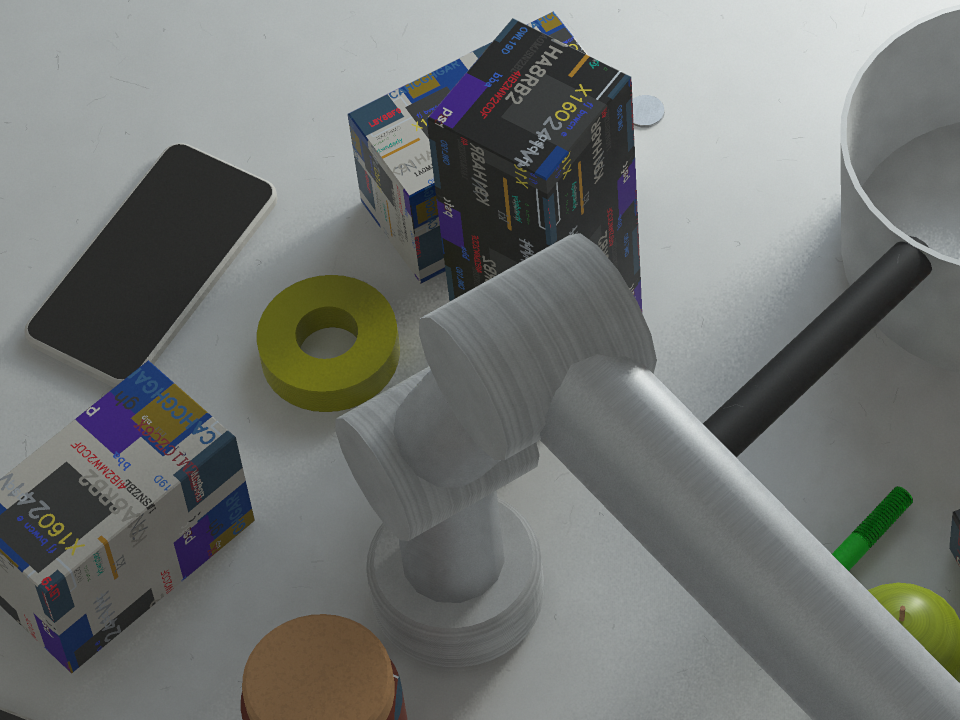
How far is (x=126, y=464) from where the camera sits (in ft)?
5.427

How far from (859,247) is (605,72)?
191 millimetres

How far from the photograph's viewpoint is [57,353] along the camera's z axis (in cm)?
177.9

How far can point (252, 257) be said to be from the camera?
5.950ft

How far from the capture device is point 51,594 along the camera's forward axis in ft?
5.324

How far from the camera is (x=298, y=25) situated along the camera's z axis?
1898mm

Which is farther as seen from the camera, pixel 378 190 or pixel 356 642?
pixel 378 190

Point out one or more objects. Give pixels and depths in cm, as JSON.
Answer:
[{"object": "box", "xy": [534, 159], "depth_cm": 158.8}]

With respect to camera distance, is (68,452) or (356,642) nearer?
(356,642)

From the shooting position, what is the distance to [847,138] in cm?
173.5

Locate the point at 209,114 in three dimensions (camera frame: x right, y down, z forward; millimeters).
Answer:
(-145, -131, 1868)

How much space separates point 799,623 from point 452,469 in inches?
9.63

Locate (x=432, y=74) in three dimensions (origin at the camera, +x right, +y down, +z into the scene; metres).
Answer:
(-0.024, -0.145, 1.776)

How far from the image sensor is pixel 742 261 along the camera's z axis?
1.792 m

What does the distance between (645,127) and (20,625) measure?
1.398ft

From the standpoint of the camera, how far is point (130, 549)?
5.416 feet

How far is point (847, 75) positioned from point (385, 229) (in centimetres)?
26.2
